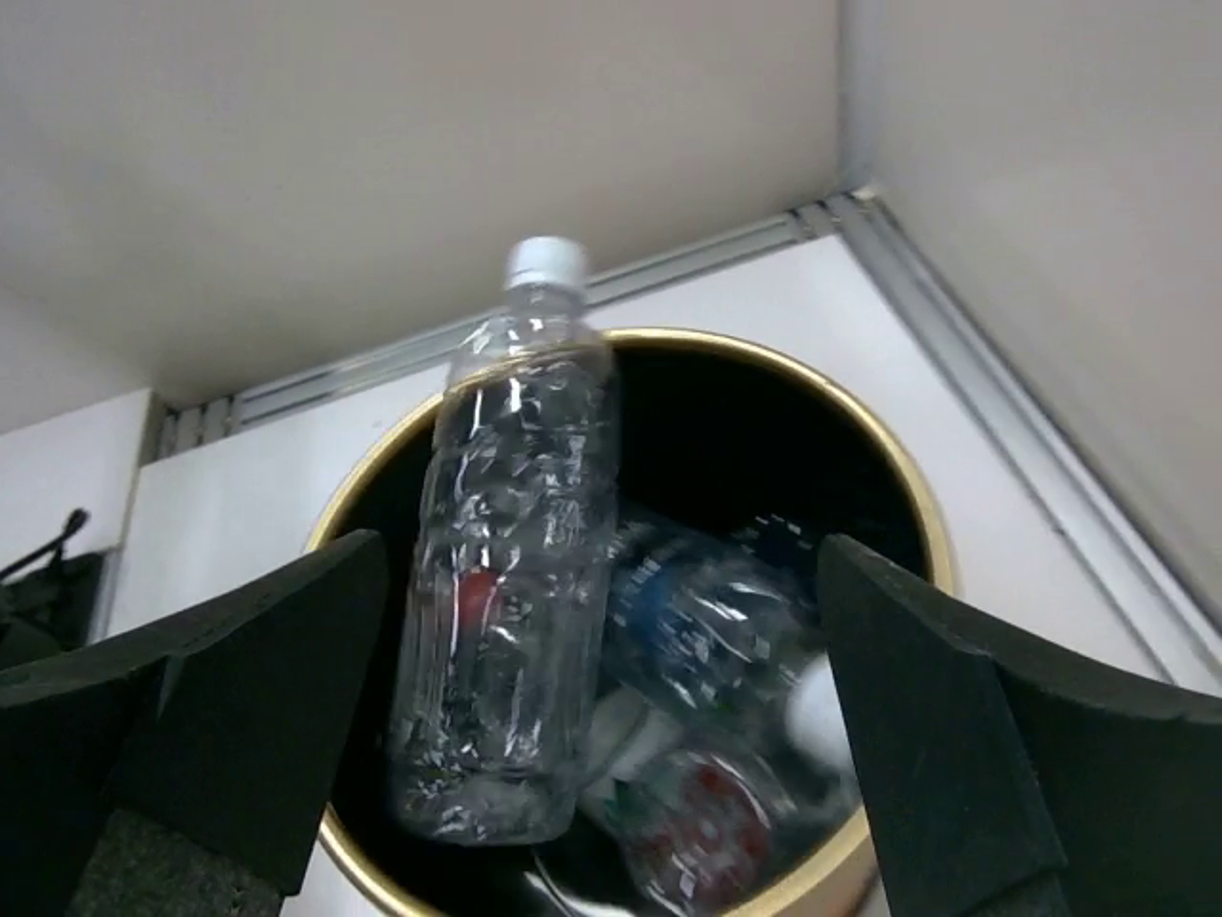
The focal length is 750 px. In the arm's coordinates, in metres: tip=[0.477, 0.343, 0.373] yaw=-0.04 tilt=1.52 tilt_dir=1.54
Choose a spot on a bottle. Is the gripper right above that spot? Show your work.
Bottle: at (707, 635)
Going straight down, the gripper lands at: (717, 854)
Offset right in the picture ≈ 0.011 m
Offset up in the picture ≈ 0.060 m
Picture right, in the arm's axes = (cos(yaw), sin(yaw)) = (cos(-0.04), sin(-0.04)) = (0.999, -0.040)
Picture up, in the arm's axes = (-sin(yaw), cos(yaw)) = (0.040, 0.999)
Move = offset right × picture right + offset up × picture up = 0.011 × (0.999, -0.040) + 0.060 × (0.040, 0.999) = (0.013, 0.059) m
Target = tip + move = (0.477, 0.343) + (0.013, 0.059) = (0.490, 0.402) m
Distance to move = √(0.013² + 0.059²) = 0.060 m
Lined up (within 0.02 m)? 0.060 ≥ 0.02, so no
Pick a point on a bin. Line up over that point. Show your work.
Bin: at (739, 434)
Going straight down, the gripper lands at: (717, 854)
Offset right in the picture ≈ 0.033 m
Offset up in the picture ≈ 0.129 m
Picture right, in the arm's axes = (cos(yaw), sin(yaw)) = (cos(-0.04), sin(-0.04)) = (0.999, -0.040)
Picture up, in the arm's axes = (-sin(yaw), cos(yaw)) = (0.040, 0.999)
Move = offset right × picture right + offset up × picture up = 0.033 × (0.999, -0.040) + 0.129 × (0.040, 0.999) = (0.038, 0.128) m
Target = tip + move = (0.477, 0.343) + (0.038, 0.128) = (0.515, 0.471) m
Distance to move = √(0.038² + 0.128²) = 0.134 m
Lined up to begin with (within 0.02 m)? 0.134 ≥ 0.02, so no
